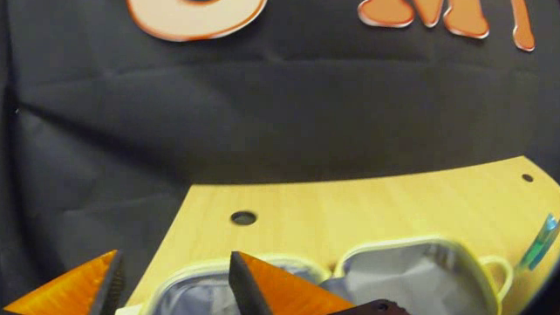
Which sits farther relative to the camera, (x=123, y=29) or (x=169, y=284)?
(x=123, y=29)

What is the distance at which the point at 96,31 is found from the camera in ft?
1.452

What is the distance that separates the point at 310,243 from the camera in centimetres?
48.2

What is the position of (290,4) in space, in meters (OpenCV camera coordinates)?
(0.045, -0.320, 0.464)

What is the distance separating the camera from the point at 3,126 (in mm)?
385

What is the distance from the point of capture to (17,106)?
1.416 ft

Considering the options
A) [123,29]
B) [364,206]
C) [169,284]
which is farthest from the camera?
[364,206]

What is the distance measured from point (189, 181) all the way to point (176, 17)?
44.1 centimetres

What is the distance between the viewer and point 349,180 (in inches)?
27.88

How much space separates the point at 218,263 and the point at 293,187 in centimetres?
35.9

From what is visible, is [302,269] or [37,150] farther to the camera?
[37,150]

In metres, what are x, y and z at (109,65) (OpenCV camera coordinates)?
(-0.356, -0.229, 0.488)

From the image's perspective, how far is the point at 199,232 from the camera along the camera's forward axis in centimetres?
48.6

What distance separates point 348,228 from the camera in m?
0.529

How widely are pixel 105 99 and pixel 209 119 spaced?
9.84 inches

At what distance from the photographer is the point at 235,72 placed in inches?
20.94

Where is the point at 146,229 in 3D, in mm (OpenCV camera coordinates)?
(-341, 231, 667)

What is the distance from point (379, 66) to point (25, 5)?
81.5 centimetres

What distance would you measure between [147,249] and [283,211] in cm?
40.7

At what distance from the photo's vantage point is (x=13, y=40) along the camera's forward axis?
378mm

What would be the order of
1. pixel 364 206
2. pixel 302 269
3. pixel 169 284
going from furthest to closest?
pixel 364 206
pixel 302 269
pixel 169 284

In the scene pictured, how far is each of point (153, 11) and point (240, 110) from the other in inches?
11.59

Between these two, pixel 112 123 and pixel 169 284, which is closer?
pixel 169 284
